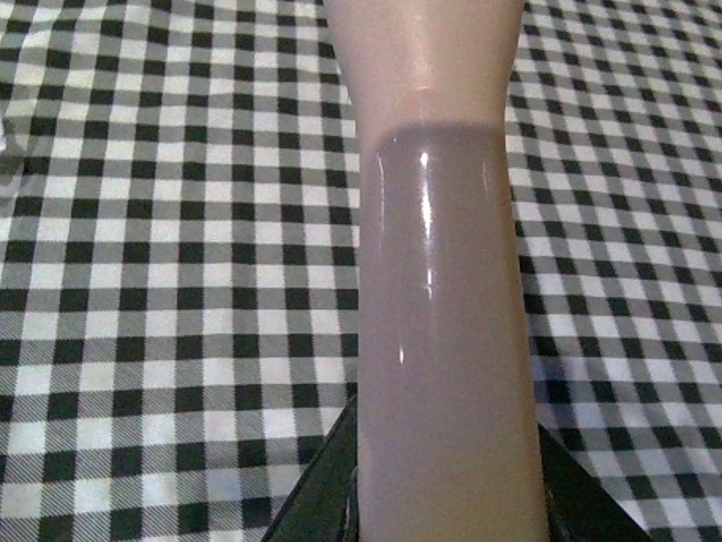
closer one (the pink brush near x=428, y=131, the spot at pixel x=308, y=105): pink brush near x=428, y=131
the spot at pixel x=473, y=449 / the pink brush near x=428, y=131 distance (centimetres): 4.4
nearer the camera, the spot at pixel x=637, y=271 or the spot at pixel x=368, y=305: spot at pixel x=368, y=305
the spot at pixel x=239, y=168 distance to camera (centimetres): 27.5
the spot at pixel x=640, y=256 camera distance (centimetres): 29.9
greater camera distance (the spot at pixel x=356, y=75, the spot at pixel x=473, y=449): spot at pixel x=356, y=75
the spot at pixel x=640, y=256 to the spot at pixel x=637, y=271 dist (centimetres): 1.0
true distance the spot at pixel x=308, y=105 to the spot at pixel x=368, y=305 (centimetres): 23.5
